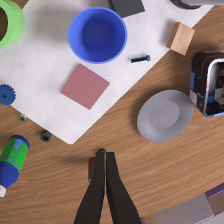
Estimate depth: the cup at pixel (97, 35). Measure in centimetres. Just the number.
29.4
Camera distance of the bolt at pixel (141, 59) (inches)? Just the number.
12.6
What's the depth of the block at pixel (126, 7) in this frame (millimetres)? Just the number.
236
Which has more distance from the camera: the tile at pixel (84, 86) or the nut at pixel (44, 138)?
nut
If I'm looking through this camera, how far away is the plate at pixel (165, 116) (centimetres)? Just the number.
40.2
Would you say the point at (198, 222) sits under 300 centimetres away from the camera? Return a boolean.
true
